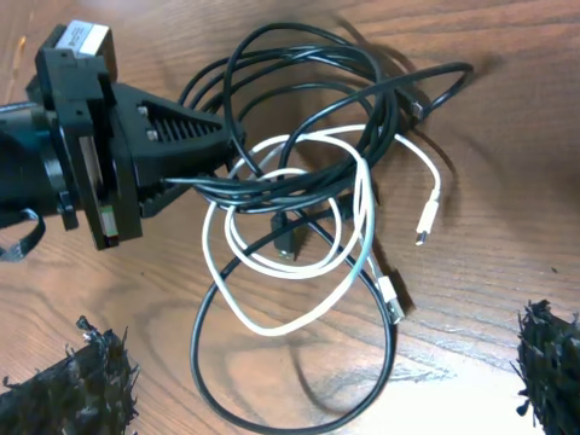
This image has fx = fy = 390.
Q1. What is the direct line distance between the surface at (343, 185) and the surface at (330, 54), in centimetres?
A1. About 11.9cm.

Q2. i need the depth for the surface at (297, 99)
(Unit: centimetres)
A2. About 30.8cm.

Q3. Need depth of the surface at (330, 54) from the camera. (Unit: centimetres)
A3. About 27.9cm.

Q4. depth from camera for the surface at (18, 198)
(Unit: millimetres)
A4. About 191mm.

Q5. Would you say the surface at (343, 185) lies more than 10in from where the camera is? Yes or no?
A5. No.

